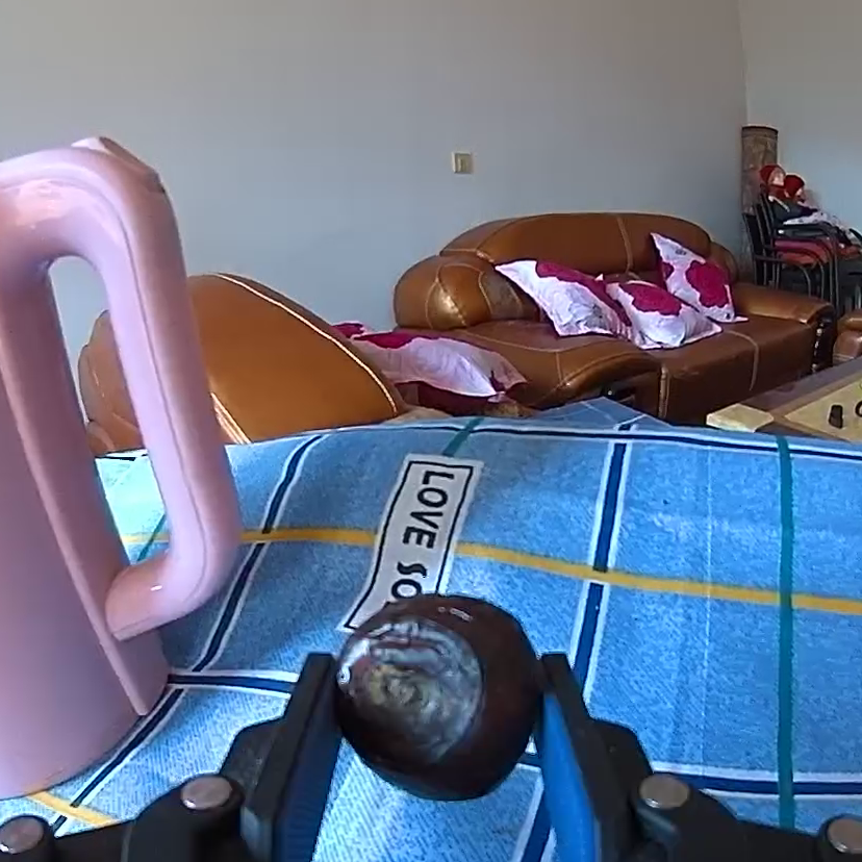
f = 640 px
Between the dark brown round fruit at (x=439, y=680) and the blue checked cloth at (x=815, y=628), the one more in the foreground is the dark brown round fruit.
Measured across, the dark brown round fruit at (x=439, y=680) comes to 3.5 cm.
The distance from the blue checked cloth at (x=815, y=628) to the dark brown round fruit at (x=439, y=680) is 18.9 cm.
